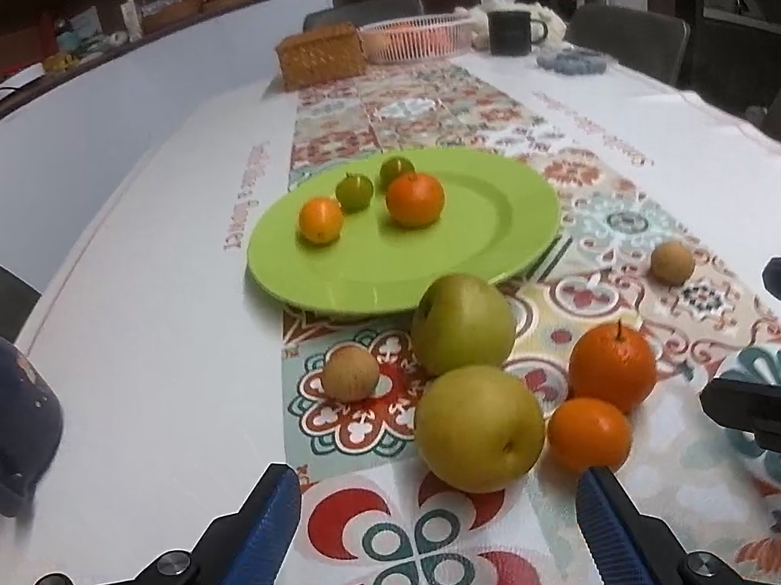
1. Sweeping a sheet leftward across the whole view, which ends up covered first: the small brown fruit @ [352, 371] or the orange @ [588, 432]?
the orange
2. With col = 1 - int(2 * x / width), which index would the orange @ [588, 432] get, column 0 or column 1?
column 0
